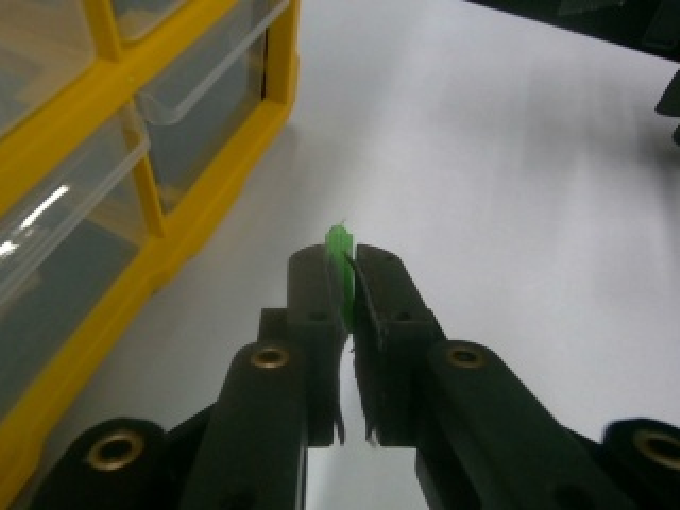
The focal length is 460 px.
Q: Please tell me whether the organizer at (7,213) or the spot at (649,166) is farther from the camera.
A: The spot at (649,166).
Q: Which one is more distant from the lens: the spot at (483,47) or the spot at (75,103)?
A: The spot at (483,47).
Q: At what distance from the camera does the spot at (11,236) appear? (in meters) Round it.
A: Approximately 0.12m.
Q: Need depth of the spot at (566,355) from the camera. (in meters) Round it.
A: Approximately 0.25m.
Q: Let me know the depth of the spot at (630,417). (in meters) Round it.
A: Approximately 0.24m.
